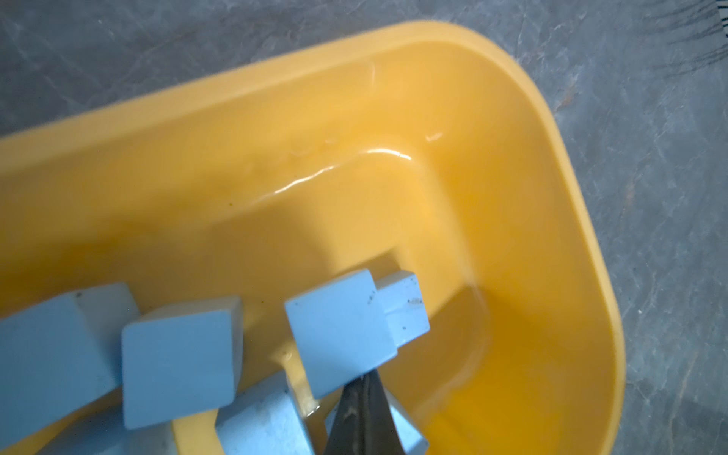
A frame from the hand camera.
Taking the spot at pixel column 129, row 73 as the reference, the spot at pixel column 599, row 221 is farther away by 9.8 cm.
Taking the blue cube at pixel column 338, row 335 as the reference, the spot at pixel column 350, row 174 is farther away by 4.7 cm.
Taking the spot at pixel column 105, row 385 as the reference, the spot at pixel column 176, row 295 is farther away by 2.9 cm.
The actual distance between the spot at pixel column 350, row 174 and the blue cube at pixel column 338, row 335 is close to 7.5 cm.
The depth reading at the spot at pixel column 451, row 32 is 7.8 cm.
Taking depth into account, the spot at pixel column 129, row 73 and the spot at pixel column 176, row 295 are 8.9 cm apart.
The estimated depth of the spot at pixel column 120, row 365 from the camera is 7.9 cm.
